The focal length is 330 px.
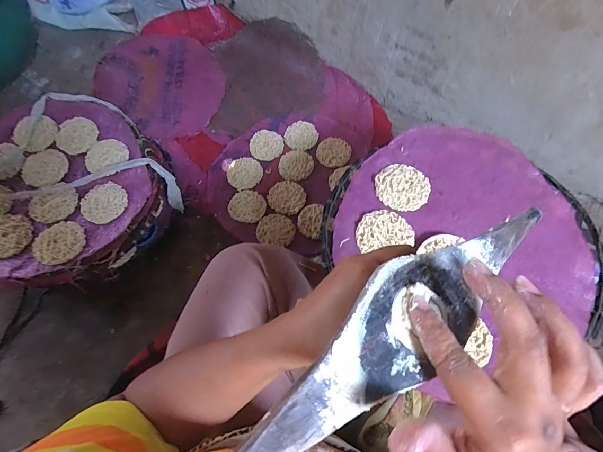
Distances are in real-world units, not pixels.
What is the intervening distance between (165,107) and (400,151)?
587 mm

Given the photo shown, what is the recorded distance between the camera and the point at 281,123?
0.772 meters

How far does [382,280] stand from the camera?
0.204 m

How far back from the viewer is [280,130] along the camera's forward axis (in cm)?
76.2

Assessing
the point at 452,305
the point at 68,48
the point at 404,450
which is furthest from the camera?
the point at 68,48

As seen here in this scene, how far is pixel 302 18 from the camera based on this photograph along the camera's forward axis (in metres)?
0.730

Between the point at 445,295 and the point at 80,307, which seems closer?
the point at 445,295

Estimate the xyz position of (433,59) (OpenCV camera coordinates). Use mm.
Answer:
(252, -319, 632)

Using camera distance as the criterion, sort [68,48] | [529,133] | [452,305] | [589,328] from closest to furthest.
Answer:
[452,305], [589,328], [529,133], [68,48]

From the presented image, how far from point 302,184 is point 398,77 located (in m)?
0.307

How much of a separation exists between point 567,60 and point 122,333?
888 millimetres

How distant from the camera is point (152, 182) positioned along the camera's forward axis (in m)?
0.605

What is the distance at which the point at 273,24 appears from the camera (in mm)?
791

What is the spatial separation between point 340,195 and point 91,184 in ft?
1.496

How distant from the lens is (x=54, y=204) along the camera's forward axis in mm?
582

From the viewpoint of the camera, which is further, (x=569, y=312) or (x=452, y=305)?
(x=569, y=312)

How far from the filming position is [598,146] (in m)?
0.574

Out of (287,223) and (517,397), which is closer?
(517,397)

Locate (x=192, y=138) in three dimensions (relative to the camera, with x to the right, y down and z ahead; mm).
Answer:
(-254, -203, 772)

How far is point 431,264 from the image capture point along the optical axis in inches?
8.55

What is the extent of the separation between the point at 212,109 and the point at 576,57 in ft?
2.261

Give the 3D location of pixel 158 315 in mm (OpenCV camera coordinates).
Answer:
(-273, 171, 634)

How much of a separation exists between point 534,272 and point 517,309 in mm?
331
